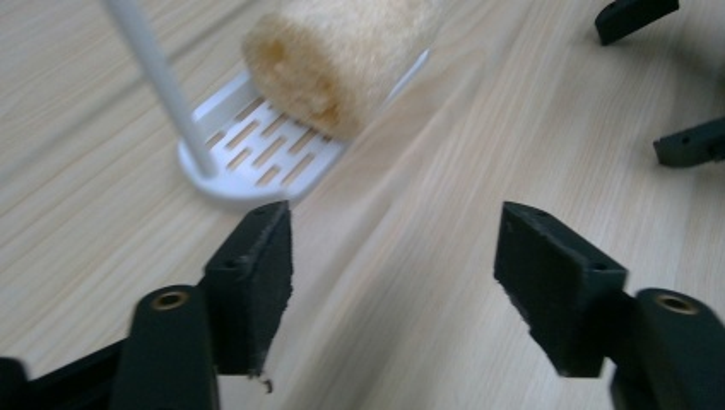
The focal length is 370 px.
Operator: What's the camera's distance to the sponge seen at (342, 55), in centimetres?
Robot: 15.3 cm
Operator: How big is the depth gap between the spot at pixel (81, 84) and the spot at pixel (551, 296), in centimetres?
Robot: 12.7 cm
Operator: What's the z-distance of the rack seen at (257, 154) from the camera, in centimetres?
Robot: 18.2 cm
Operator: How far away from the viewer does the spot at pixel (423, 64) sit, in centimetres?
Robot: 22.4 cm
Operator: please estimate depth for the spot at pixel (62, 210)
(in centimetres)
Robot: 16.6 cm
